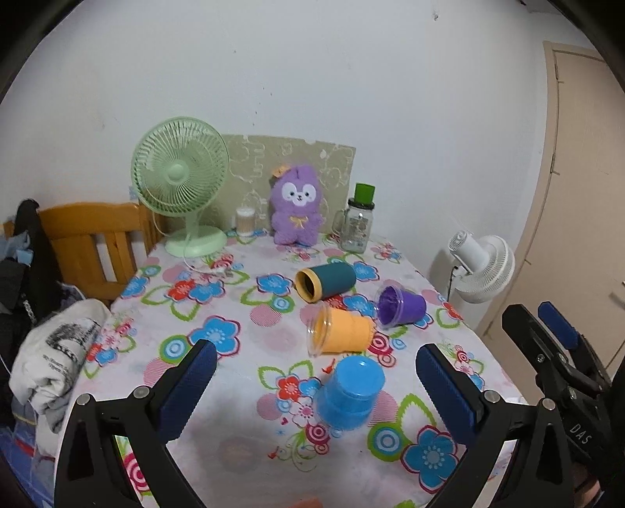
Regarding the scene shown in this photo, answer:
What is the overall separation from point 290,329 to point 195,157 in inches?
14.71

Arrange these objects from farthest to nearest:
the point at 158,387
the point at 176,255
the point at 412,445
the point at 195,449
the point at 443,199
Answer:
the point at 443,199
the point at 176,255
the point at 412,445
the point at 195,449
the point at 158,387

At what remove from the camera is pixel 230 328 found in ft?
1.180

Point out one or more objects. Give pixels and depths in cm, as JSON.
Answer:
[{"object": "floral tabletop", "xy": [219, 441], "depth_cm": 20.1}]

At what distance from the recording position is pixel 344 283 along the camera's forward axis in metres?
0.459

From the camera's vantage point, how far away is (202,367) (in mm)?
93

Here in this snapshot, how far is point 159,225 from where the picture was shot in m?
0.588

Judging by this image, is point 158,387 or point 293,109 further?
point 293,109

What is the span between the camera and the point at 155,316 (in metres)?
0.346

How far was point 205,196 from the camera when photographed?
46.1cm

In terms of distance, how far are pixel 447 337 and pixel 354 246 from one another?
34.6 centimetres

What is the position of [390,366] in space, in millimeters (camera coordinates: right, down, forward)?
(116, 143, 331)

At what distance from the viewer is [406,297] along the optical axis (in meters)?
0.381

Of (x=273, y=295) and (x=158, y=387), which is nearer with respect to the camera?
(x=158, y=387)

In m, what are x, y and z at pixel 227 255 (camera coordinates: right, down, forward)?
(-0.212, -0.040, 0.558)

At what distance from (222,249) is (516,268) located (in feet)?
4.656

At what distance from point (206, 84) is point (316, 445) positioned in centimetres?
79.4

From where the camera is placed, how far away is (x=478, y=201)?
2.679ft
